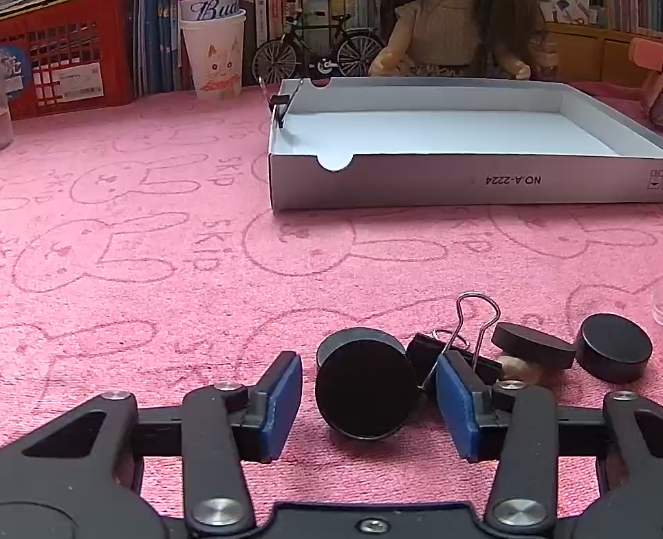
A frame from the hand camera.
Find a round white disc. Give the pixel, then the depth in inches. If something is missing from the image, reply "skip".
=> skip
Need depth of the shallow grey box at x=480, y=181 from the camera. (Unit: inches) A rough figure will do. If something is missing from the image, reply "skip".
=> 12
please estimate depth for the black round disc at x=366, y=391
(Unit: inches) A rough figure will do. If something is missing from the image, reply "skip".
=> 6
